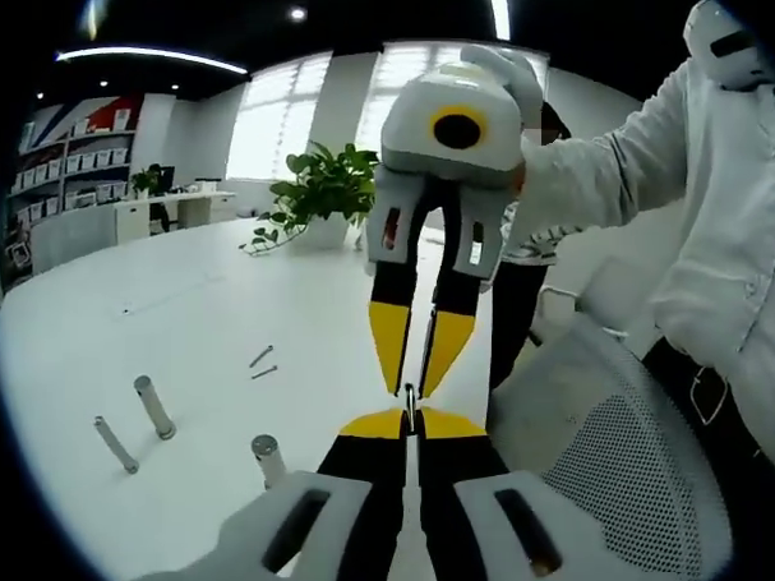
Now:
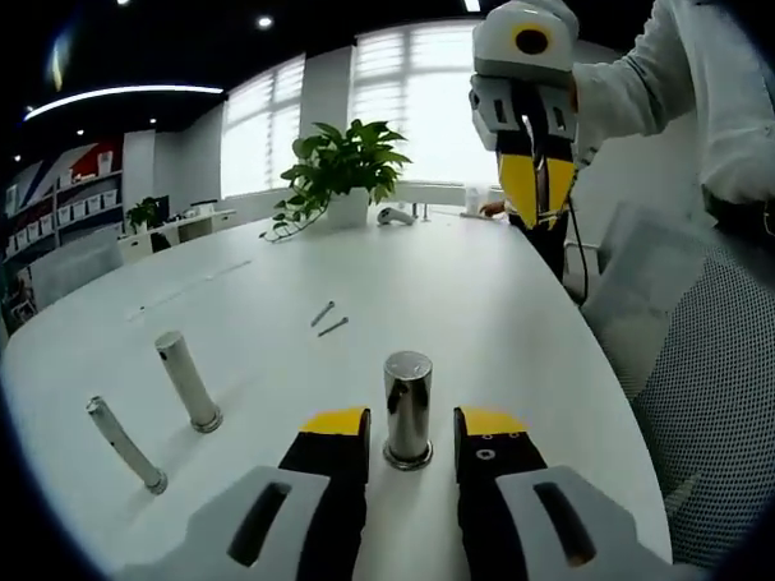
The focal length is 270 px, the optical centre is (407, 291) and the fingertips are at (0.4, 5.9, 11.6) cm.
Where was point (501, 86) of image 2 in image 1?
[409, 185]
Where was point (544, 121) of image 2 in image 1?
[456, 241]
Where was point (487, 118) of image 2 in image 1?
[371, 237]
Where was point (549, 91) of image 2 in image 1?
[475, 195]
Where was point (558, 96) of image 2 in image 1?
[484, 205]
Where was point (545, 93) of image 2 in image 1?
[468, 199]
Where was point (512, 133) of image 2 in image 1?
[396, 266]
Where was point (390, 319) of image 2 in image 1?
[321, 371]
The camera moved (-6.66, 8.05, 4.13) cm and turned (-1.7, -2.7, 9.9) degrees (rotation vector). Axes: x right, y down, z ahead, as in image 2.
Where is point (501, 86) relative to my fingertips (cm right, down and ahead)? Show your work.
Same point in image 1: (409, 185)
Lens distortion: too large to triangulate
Estimated depth ≈ 15.2 cm
Right of the camera ≈ 7.1 cm
Down from the camera ≈ -15.6 cm
From the fingertips = (right, down, depth) - fingertips = (7.1, -15.6, 15.2) - (0.4, 5.9, 11.6) = (6.7, -21.5, 3.6) cm
Between the fingers? no
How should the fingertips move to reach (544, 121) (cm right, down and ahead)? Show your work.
Same point in image 1: (456, 241)
Lens distortion: too large to triangulate
Estimated depth ≈ 14.9 cm
Right of the camera ≈ 9.9 cm
Down from the camera ≈ -12.3 cm
From the fingertips = (right, down, depth) - fingertips = (9.9, -12.3, 14.9) - (0.4, 5.9, 11.6) = (9.5, -18.2, 3.3) cm
Between the fingers? no
